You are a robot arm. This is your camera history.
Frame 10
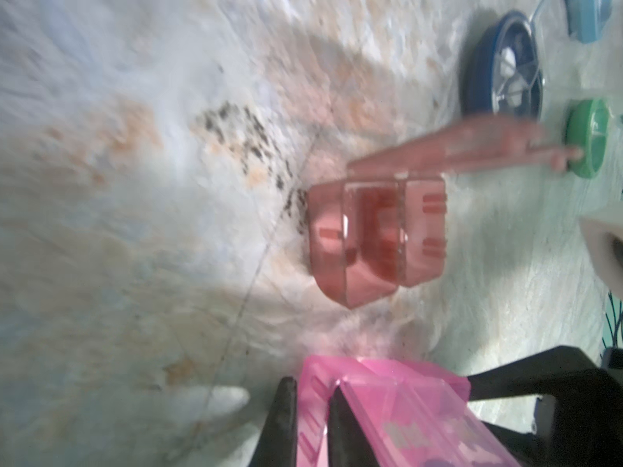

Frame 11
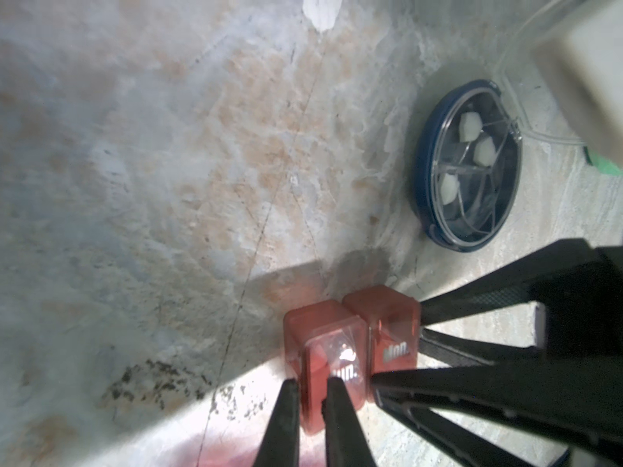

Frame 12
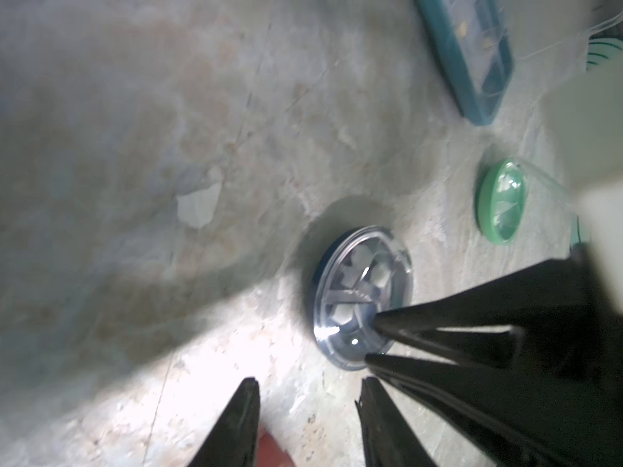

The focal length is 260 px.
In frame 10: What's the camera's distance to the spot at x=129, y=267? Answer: From the lens, the spot at x=129, y=267 is about 68 mm away.
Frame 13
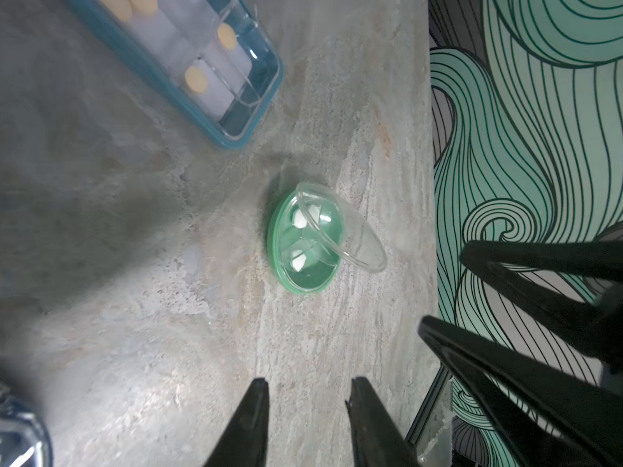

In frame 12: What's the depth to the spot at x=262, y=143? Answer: In camera coordinates, the spot at x=262, y=143 has a depth of 119 mm.
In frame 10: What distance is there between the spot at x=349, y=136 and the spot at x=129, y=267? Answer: The Euclidean distance from the spot at x=349, y=136 to the spot at x=129, y=267 measures 84 mm.
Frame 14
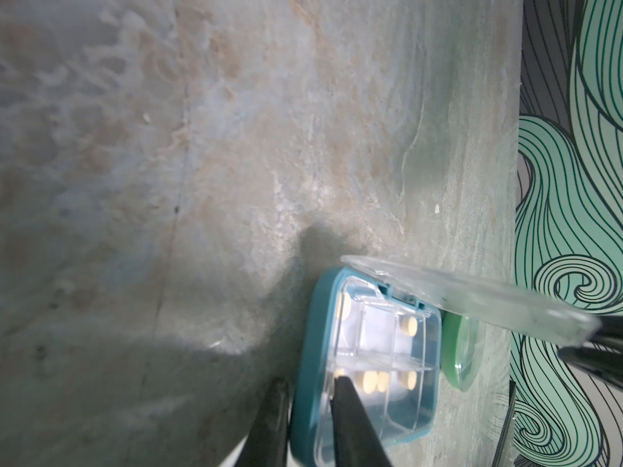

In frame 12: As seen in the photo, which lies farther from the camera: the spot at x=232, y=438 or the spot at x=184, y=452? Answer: Checking the spot at x=232, y=438 against the spot at x=184, y=452, the farther from the camera turns out to be the spot at x=184, y=452.
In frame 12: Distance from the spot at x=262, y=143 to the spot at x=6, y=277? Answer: The distance separating the spot at x=6, y=277 and the spot at x=262, y=143 is roughly 96 mm.
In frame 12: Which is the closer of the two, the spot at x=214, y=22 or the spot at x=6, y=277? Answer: Comparing the spot at x=214, y=22 and the spot at x=6, y=277, the smaller distance from the camera belongs to the spot at x=6, y=277.
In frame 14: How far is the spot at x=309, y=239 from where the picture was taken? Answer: The camera sees the spot at x=309, y=239 at a depth of 106 mm.
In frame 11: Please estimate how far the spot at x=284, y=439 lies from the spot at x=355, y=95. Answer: In the real scene, the spot at x=284, y=439 and the spot at x=355, y=95 are separated by 113 mm, point to point.
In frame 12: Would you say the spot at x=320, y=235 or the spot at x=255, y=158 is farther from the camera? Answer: Between the spot at x=320, y=235 and the spot at x=255, y=158, the greater distance from the camera belongs to the spot at x=320, y=235.
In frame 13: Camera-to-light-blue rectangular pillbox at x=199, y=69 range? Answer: The camera sees the light-blue rectangular pillbox at x=199, y=69 at a depth of 137 mm.
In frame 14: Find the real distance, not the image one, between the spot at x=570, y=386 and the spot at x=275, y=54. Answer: The vector from the spot at x=570, y=386 to the spot at x=275, y=54 has a length of 720 mm.
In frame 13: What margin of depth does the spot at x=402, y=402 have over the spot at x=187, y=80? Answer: Relative to the spot at x=187, y=80, the spot at x=402, y=402 is further back by 244 mm.
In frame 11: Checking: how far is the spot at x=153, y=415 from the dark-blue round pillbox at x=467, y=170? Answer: The estimated distance from the dark-blue round pillbox at x=467, y=170 to the spot at x=153, y=415 is 165 mm.
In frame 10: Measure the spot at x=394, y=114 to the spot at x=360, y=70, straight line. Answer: The spot at x=394, y=114 and the spot at x=360, y=70 sit about 24 mm from each other.
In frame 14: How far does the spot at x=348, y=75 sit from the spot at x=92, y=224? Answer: A string stretched from the spot at x=92, y=224 to the spot at x=348, y=75 would measure 110 mm.
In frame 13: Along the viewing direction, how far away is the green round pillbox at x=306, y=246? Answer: The green round pillbox at x=306, y=246 is at a depth of 187 mm.
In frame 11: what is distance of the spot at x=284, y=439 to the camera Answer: The range from the camera to the spot at x=284, y=439 is 65 mm.
